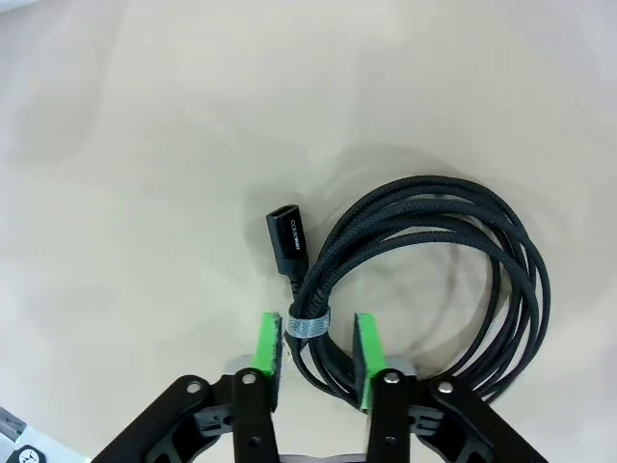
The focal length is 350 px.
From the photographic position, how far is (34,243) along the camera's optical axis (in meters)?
0.18

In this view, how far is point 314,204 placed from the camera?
165 mm

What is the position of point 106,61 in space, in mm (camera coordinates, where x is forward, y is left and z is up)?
(146, 108, 95)

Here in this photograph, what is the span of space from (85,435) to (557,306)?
0.41 metres

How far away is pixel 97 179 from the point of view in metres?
0.17

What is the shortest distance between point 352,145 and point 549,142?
0.10 metres

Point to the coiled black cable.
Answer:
(434, 280)

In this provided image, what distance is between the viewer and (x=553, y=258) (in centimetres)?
16.6

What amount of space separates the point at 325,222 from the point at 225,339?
9.2 cm

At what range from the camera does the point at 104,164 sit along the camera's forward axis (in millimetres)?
164

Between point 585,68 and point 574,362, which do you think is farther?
point 574,362

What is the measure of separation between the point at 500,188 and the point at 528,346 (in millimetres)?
92

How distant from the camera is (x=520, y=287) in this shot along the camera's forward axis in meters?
0.16

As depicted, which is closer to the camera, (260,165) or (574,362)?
(260,165)

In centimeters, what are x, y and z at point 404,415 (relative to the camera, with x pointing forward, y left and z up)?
(8.4, -2.5, -4.7)

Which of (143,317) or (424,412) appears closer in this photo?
(424,412)

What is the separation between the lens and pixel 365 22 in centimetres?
13.6

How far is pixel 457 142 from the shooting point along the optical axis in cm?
15.1
